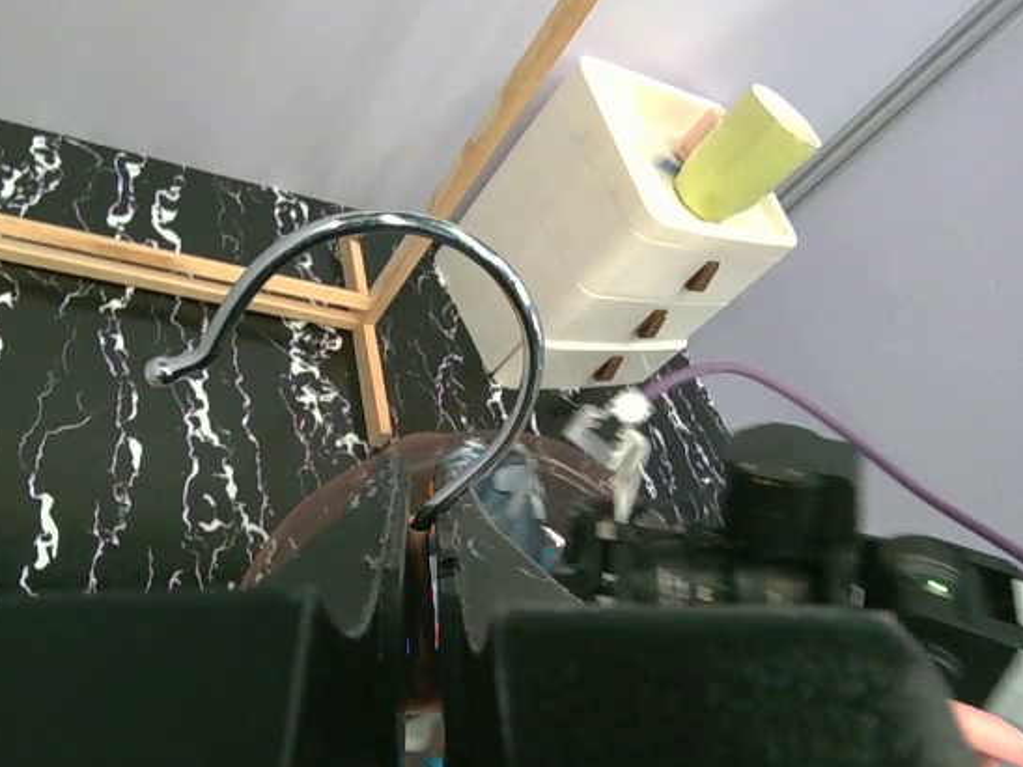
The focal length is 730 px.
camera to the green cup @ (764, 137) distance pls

63.3 cm

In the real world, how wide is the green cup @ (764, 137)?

7.8 cm

